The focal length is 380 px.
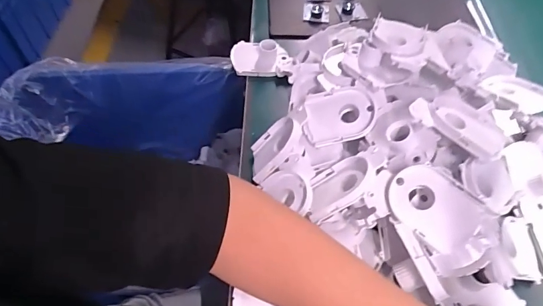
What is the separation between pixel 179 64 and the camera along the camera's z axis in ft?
2.512

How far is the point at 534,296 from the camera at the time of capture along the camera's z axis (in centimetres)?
41.4

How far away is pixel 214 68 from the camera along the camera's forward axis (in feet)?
2.546

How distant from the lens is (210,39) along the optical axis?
165.4 centimetres

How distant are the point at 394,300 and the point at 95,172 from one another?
21.8 cm

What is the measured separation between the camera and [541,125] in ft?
1.579

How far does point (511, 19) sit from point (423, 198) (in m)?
1.530

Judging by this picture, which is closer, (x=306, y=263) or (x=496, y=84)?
(x=306, y=263)

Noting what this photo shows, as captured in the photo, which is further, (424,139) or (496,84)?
(496,84)

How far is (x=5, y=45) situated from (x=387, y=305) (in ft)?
4.718

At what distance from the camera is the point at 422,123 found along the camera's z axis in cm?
39.7

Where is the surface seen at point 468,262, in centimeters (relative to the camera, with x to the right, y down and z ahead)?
(18.9, 10.4, 36.5)

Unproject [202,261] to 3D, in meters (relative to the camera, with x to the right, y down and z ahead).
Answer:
(-0.052, 0.081, 0.286)

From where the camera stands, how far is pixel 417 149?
0.406 meters

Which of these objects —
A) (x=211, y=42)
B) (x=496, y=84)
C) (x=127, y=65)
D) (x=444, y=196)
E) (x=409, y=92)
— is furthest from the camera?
(x=211, y=42)

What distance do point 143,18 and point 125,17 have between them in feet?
0.335

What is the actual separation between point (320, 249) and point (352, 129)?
0.222 m

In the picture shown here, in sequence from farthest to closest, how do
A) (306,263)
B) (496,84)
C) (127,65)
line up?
(127,65) → (496,84) → (306,263)

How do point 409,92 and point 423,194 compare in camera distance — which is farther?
point 409,92

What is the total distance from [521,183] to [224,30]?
1.359 meters

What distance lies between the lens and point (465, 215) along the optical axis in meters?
0.362

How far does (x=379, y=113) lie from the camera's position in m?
0.450

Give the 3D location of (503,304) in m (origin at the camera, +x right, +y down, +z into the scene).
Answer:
(0.237, 0.155, 0.388)
